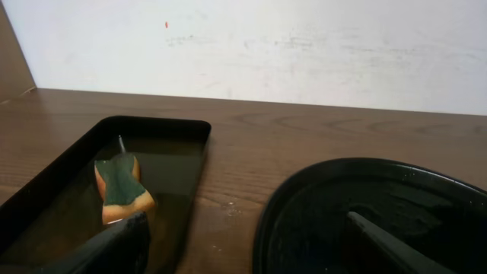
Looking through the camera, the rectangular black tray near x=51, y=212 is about 290 mm away.
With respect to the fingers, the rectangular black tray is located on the left.
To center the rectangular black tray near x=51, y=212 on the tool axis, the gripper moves 230 mm to the left and 135 mm down.
